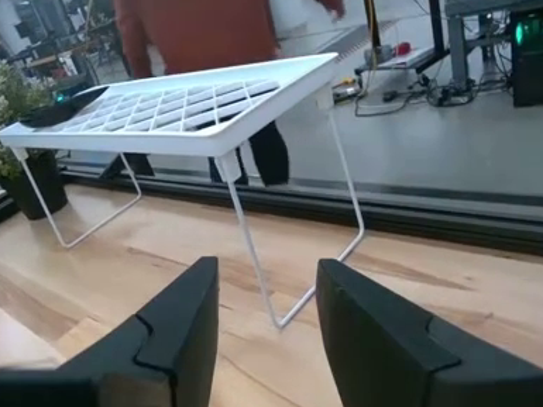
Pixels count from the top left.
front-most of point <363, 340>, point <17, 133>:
Point <363, 340>
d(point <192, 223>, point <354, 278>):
42 cm
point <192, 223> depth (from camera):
50 cm
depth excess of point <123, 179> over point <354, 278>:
55 cm
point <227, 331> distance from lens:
34 cm
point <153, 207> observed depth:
56 cm
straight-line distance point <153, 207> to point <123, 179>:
11 cm
